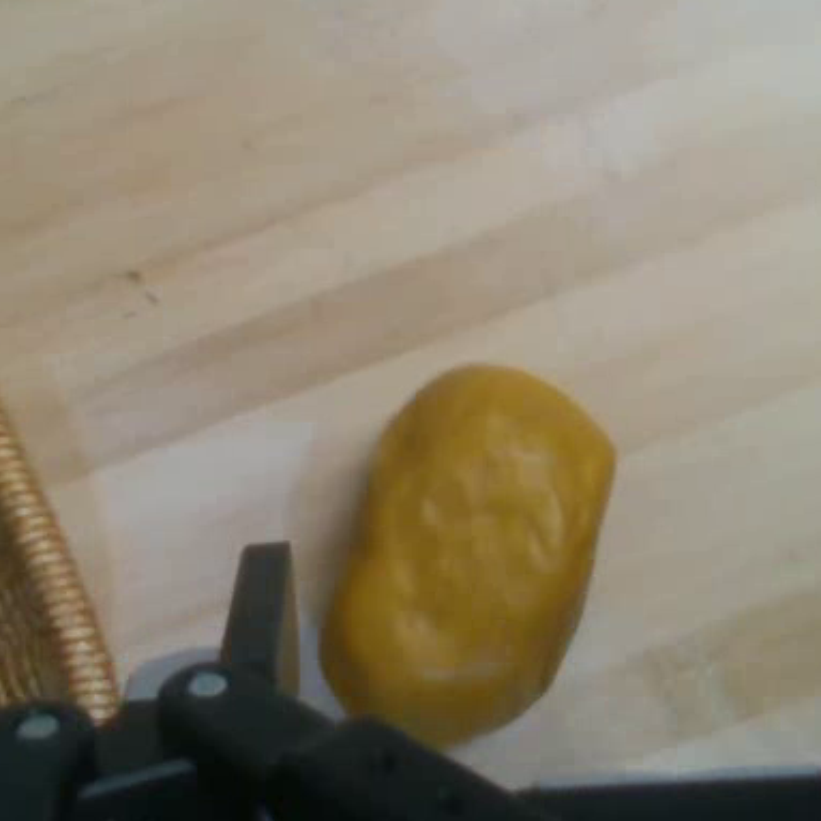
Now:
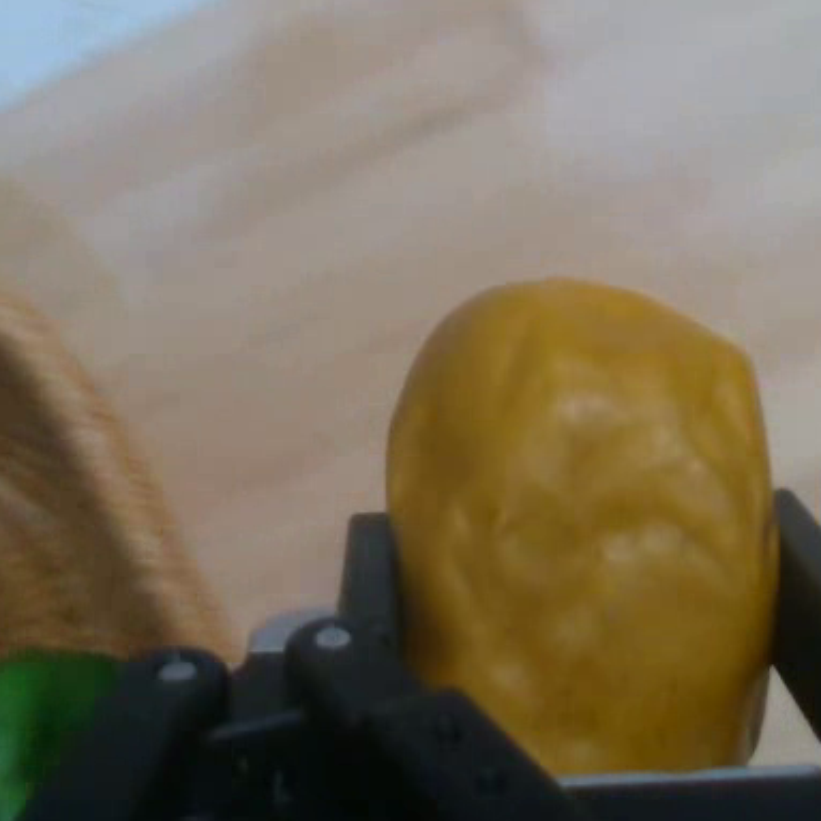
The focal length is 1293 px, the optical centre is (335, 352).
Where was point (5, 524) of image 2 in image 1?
out of view
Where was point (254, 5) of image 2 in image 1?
out of view
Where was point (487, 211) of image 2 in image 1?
[228, 7]
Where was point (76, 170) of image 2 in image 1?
out of view
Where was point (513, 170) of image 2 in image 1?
out of view
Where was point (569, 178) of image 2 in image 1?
out of view
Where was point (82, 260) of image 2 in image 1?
out of view
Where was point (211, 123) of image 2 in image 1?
out of view
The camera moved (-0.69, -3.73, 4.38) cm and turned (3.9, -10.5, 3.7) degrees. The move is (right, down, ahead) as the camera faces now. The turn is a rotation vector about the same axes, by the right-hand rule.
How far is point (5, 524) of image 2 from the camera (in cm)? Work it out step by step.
Match in image 1: out of view, so can't triangulate
Depth by eye ≈ 34.5 cm
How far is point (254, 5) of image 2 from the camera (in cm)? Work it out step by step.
Match in image 1: out of view, so can't triangulate
Depth by eye ≈ 37.3 cm
